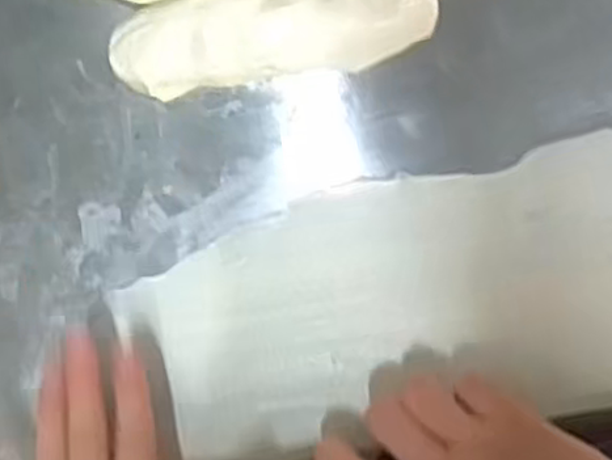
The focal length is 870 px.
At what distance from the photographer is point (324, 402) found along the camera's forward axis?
0.45 meters

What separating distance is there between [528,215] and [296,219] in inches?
4.66

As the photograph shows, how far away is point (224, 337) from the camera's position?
0.45 m

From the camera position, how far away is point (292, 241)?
17.90 inches

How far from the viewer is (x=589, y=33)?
1.459 feet

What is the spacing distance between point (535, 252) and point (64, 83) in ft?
0.86

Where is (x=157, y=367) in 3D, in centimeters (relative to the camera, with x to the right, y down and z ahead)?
(-7.8, 7.2, 45.5)

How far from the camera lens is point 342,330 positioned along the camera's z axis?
449mm

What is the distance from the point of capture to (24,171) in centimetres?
46.6

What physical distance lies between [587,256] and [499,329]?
0.06 m

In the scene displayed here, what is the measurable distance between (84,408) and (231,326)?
84 millimetres

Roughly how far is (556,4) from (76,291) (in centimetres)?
29.3

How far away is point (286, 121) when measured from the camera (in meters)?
0.46

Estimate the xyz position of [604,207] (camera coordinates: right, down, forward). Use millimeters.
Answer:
(150, -11, 436)

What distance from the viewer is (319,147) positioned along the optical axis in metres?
0.46

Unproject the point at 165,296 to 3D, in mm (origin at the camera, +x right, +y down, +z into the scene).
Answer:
(-73, 35, 455)

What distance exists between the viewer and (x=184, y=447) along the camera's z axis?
0.45 meters

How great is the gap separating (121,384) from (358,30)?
209 mm
